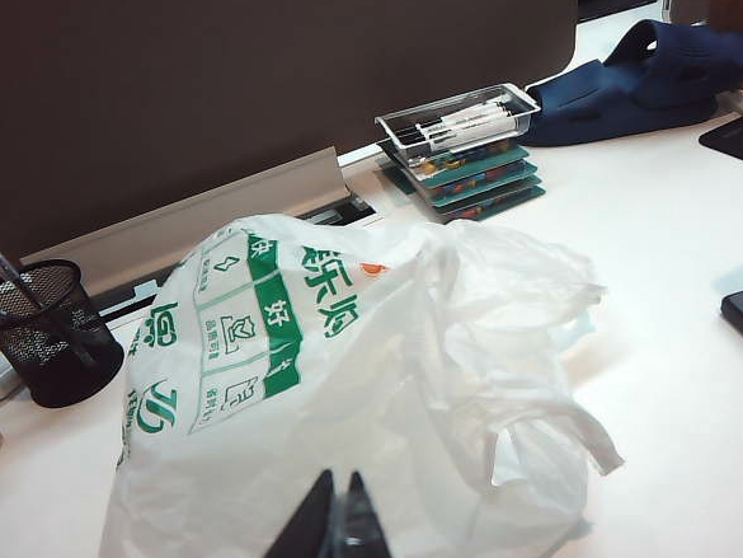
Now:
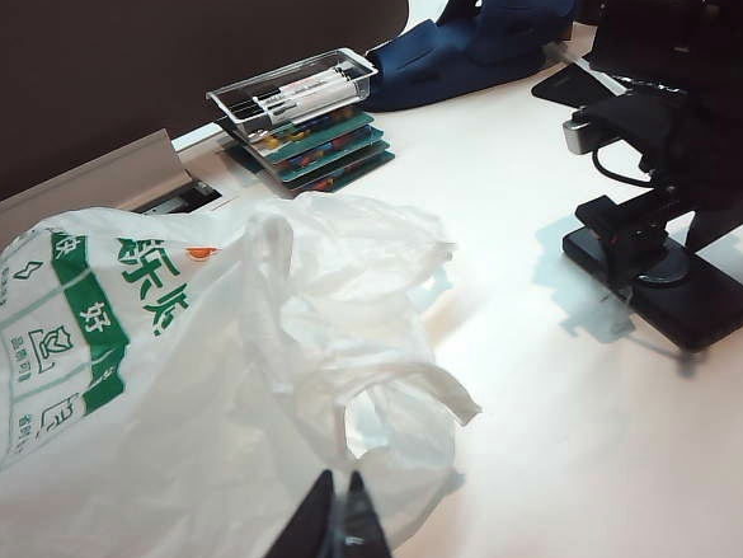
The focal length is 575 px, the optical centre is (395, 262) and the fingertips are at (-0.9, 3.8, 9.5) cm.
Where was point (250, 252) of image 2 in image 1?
[422, 276]
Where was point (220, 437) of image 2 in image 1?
[370, 439]
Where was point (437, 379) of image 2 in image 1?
[586, 424]
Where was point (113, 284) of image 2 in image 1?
[296, 286]
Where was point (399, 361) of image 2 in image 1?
[552, 401]
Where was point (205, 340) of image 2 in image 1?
[370, 348]
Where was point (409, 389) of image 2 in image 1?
[549, 428]
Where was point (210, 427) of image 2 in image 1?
[362, 428]
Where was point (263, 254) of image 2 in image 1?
[433, 280]
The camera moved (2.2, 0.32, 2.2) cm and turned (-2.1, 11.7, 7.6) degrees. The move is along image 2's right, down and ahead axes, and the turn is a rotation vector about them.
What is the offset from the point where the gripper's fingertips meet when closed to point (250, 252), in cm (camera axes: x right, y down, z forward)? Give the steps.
In image 1: (422, 276)
Lens distortion: small
Corrected for the turn = (422, 276) rotated by (2.1, -11.7, -7.6) degrees = (304, 259)
Parallax in x = 304 - 250 = 54 px
Pixels from centre = 304 - 395 = -91 px
Depth = (focal length * move right - pixels from centre * move ahead) / parallax = (575 * 2.2 - (-91) * 2.2) / 54 = (1265 - (-200.2)) / 54 = 1465.2 / 54 = 27.1 cm
Right of the camera = (x - centre x) * depth / focal length = (250 - 395) * 27.1 / 575 = -6.8 cm
Down from the camera = (y - centre y) * depth / focal length = (252 - 262) * 27.1 / 575 = -0.5 cm
Offset = (right, down, depth) - fingertips = (-6.8, -0.5, 27.1) - (-0.9, 3.8, 9.5) = (-5.9, -4.3, 17.6) cm
Would closing now pinch that exact spot? no
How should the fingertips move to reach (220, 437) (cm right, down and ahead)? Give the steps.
In image 1: (370, 439)
Lens distortion: small
Corrected for the turn = (370, 439) rotated by (2.1, -11.7, -7.6) degrees = (274, 430)
Parallax in x = 274 - 220 = 54 px
Pixels from centre = 274 - 395 = -121 px
Depth = (focal length * move right - pixels from centre * move ahead) / parallax = (575 * 2.2 - (-121) * 2.2) / 54 = (1265 - (-266.2)) / 54 = 1531.2 / 54 = 28.4 cm
Right of the camera = (x - centre x) * depth / focal length = (220 - 395) * 28.4 / 575 = -8.6 cm
Down from the camera = (y - centre y) * depth / focal length = (437 - 262) * 28.4 / 575 = 8.6 cm
Offset = (right, down, depth) - fingertips = (-8.6, 8.6, 28.4) - (-0.9, 3.8, 9.5) = (-7.7, 4.8, 18.9) cm
Would closing now pinch that exact spot? no
